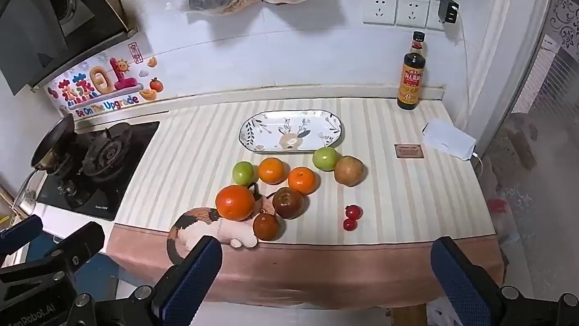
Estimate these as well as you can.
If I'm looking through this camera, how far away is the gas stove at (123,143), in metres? Approx. 0.653 metres
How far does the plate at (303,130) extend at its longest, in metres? Approx. 0.271 metres
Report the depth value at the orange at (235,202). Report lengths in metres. Approx. 0.479 metres
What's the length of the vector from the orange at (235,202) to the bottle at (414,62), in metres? Approx. 0.552 metres
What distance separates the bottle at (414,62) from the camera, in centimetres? Approx. 59.9 centimetres
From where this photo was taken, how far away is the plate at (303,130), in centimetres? Approx. 66.9 centimetres
